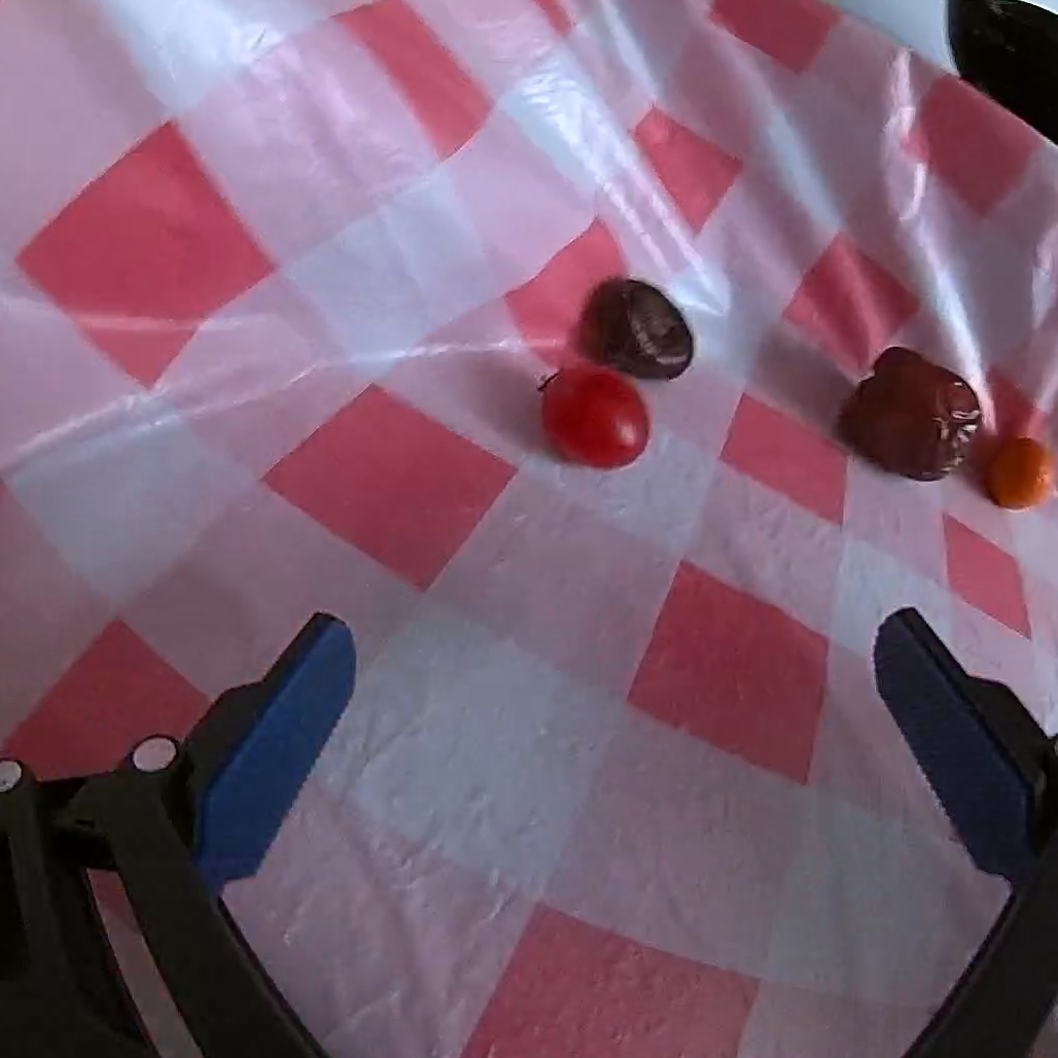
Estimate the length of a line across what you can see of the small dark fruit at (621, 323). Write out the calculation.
Actual span ≈ 4.8 cm
Opposite edges: (582, 308), (695, 351)
Apparent span = √((695 − 582)² + (351 − 308)²) = 121 px
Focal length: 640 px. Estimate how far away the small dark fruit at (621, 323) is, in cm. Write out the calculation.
Distance from the camera = focal length × actual span ÷ apparent span = 640 × 4.8 ÷ 121 = 25.4 cm
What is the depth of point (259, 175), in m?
0.13
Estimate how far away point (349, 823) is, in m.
0.10
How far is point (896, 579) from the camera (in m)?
0.23
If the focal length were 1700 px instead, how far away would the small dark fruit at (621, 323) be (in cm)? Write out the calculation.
Distance from the camera = focal length × actual span ÷ apparent span = 1700 × 4.8 ÷ 121 = 67.4 cm
